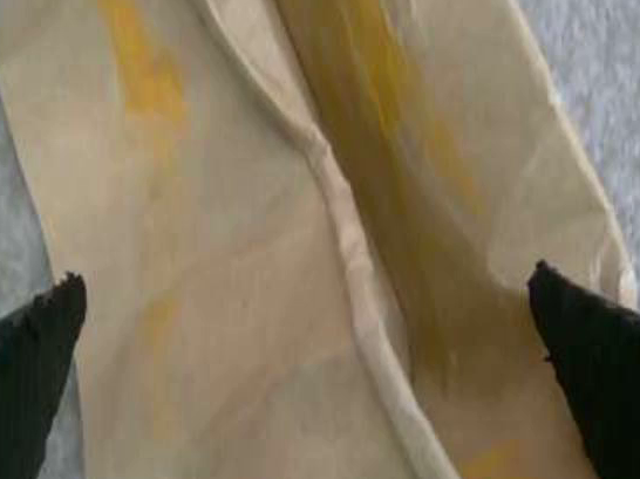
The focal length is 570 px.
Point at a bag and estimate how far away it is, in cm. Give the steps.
Location: (303, 159)
Endpoints: (41, 223), (615, 223)
Span in pixels = 615 − 41 = 574 px
Actual span ≈ 14.0 cm
Distance = focal length × actual span ÷ span in pixels = 570 × 14.0 ÷ 574 = 13.9 cm
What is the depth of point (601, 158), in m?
0.219
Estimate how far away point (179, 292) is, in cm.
14.1
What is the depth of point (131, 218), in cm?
15.1
